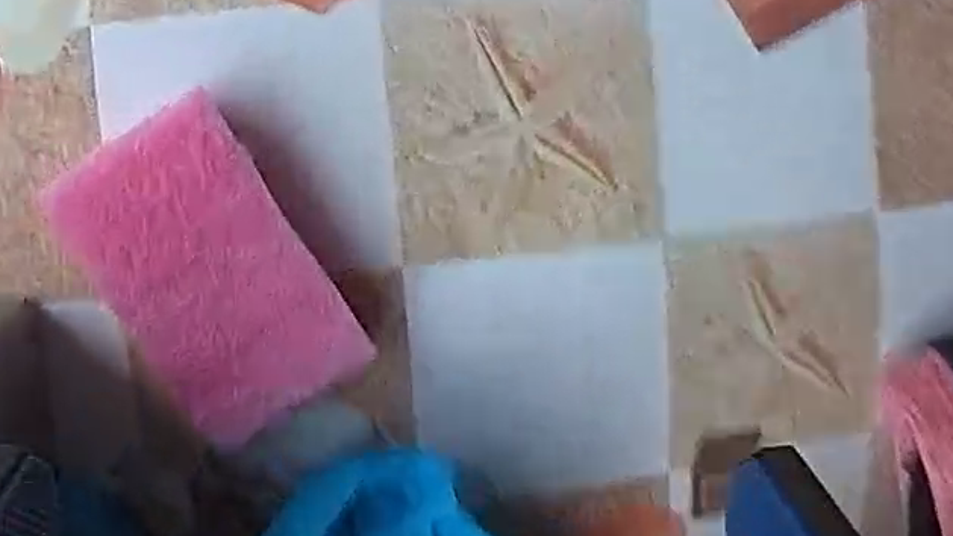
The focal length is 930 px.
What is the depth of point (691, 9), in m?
0.217
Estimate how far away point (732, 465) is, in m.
0.232
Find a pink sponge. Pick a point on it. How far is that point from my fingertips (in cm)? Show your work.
Where the fingertips would meet: at (387, 450), depth ~ 13.1 cm
Pink sponge: at (171, 223), depth ~ 18.9 cm
Ahead = object depth - fingertip depth = 18.9 - 13.1 = 5.8 cm
Right of the fingertips ~ -4.5 cm
Down from the fingertips ~ -3.2 cm
Distance = sqrt(ahead**2 + right**2 + down**2) = sqrt(5.8**2 + (-4.5)**2 + (-3.2)**2) = 8.0 cm
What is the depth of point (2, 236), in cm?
20.5
